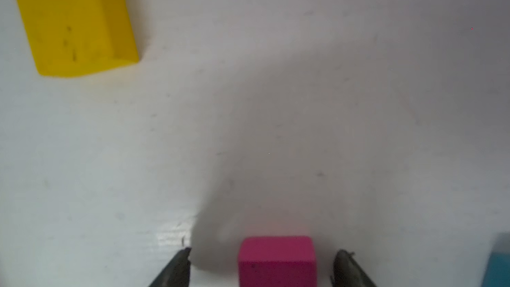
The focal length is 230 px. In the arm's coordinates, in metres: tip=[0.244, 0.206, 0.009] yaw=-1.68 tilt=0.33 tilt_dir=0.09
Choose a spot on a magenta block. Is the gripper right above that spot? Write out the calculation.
Magenta block: at (277, 283)
Going straight down, the gripper lands at: (267, 265)
Error right in the picture ≈ 0.004 m
Error up in the picture ≈ 0.003 m
Picture right, in the arm's axes = (cos(yaw), sin(yaw)) = (cos(-1.68), sin(-1.68)) = (-0.109, -0.994)
Picture up, in the arm's axes = (-sin(yaw), cos(yaw)) = (0.994, -0.109)
Move = error right × picture right + error up × picture up = 0.004 × (-0.109, -0.994) + 0.003 × (0.994, -0.109) = (0.003, -0.004) m
New position = tip + move = (0.244, 0.206) + (0.003, -0.004) = (0.247, 0.202) m
Length of the move = √(0.003² + (-0.004)²) = 0.005 m
Lined up (within 0.02 m)? 0.005 < 0.02, so yes
